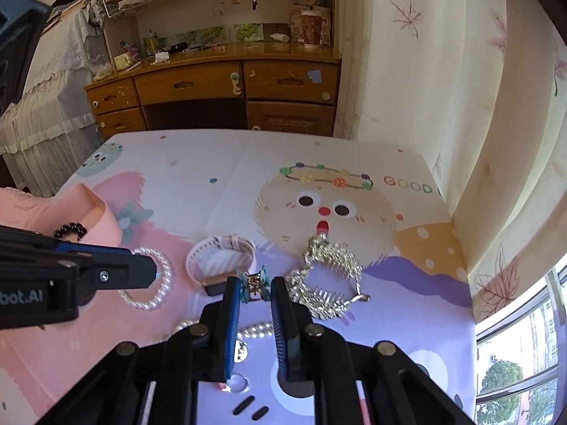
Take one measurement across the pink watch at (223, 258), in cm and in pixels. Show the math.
Real size ≈ 6.9 cm
Edges: (192, 280), (250, 240)
Size in pixels = √((250 - 192)² + (280 - 240)²) = 70 px
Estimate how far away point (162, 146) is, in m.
0.41
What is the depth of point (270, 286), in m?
0.12
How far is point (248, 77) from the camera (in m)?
0.75
